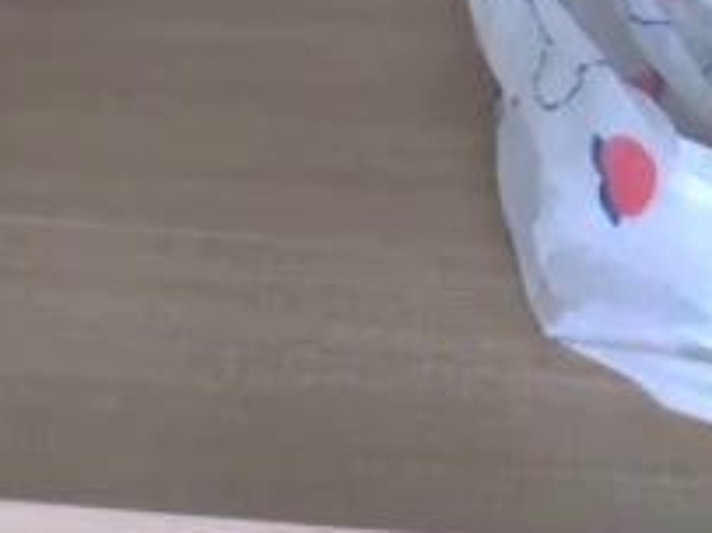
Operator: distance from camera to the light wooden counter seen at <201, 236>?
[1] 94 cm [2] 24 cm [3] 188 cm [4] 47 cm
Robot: [4]
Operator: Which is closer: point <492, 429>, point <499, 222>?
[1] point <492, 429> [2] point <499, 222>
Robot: [1]
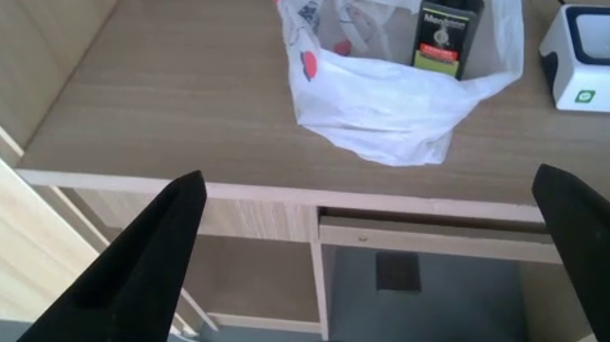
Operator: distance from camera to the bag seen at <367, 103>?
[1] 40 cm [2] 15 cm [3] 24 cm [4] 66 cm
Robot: [1]
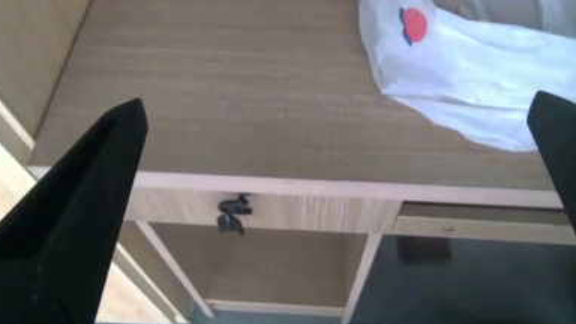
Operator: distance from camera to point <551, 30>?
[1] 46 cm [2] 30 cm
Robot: [1]
